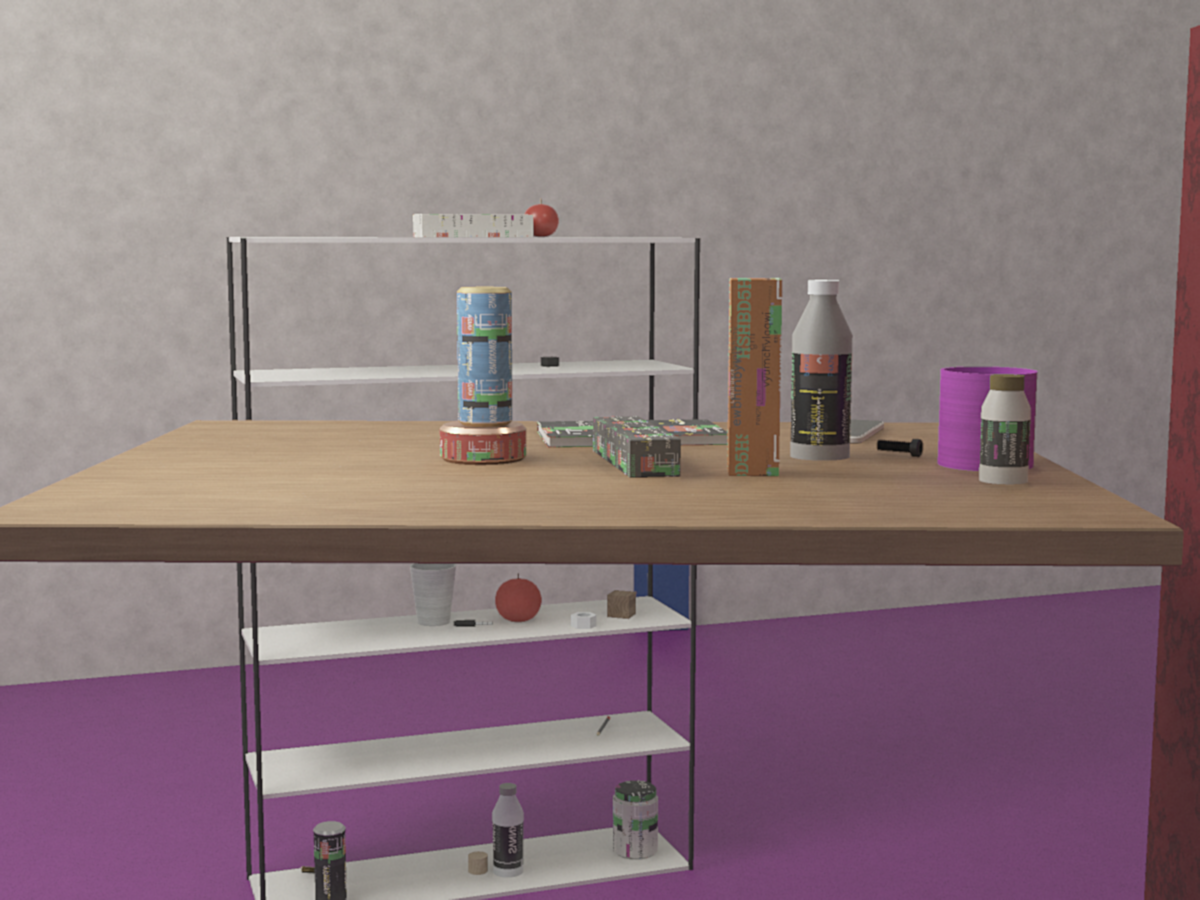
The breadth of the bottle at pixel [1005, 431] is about 0.04m.
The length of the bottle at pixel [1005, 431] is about 0.10m.
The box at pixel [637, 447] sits 1.41m from the camera.
